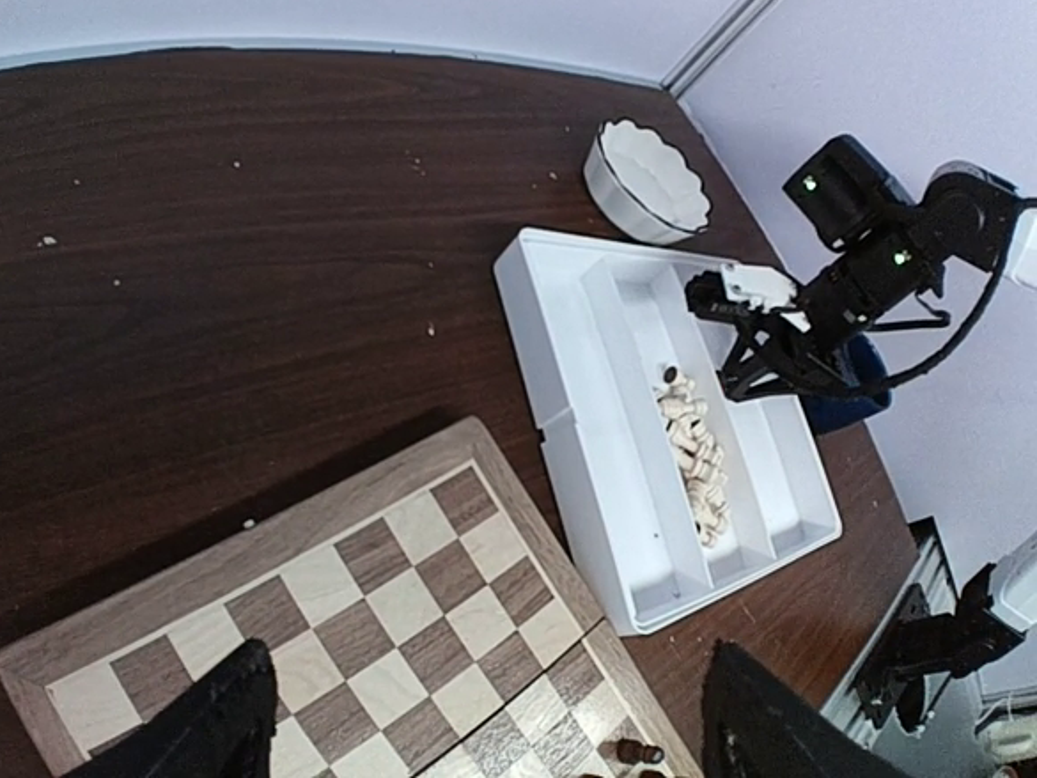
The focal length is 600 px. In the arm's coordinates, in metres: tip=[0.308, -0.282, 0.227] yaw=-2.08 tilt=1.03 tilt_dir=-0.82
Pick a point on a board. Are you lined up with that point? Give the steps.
Board: pixel (417, 601)
Where the gripper would land if lowered vertically: (301, 674)
Gap right in the image ≈ 0.056 m
Gap up in the image ≈ 0.041 m
Image right, in the arm's axes = (cos(yaw), sin(yaw)) = (cos(-2.08), sin(-2.08)) = (-0.487, -0.873)
Image up, in the arm's axes = (-sin(yaw), cos(yaw)) = (0.873, -0.487)
Move = gap right * image right + gap up * image up = 0.056 * (-0.487, -0.873) + 0.041 * (0.873, -0.487) = (0.009, -0.069) m
New position = tip + move = (0.308, -0.282) + (0.009, -0.069) = (0.317, -0.351) m
Distance to move = sqrt(0.009^2 + (-0.069)^2) = 0.070 m
Lined up (within 0.02 m)? 0.070 >= 0.02, so no
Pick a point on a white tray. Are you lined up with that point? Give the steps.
White tray: pixel (598, 316)
Where the gripper would land if lowered vertically: (301, 674)
Gap right in the image ≈ 0.193 m
Gap up in the image ≈ 0.264 m
Image right, in the arm's axes = (cos(yaw), sin(yaw)) = (cos(-2.08), sin(-2.08)) = (-0.487, -0.873)
Image up, in the arm's axes = (-sin(yaw), cos(yaw)) = (0.873, -0.487)
Move = gap right * image right + gap up * image up = 0.193 * (-0.487, -0.873) + 0.264 * (0.873, -0.487) = (0.136, -0.297) m
New position = tip + move = (0.308, -0.282) + (0.136, -0.297) = (0.444, -0.579) m
Distance to move = sqrt(0.136^2 + (-0.297)^2) = 0.327 m
Lined up (within 0.02 m)? 0.327 >= 0.02, so no
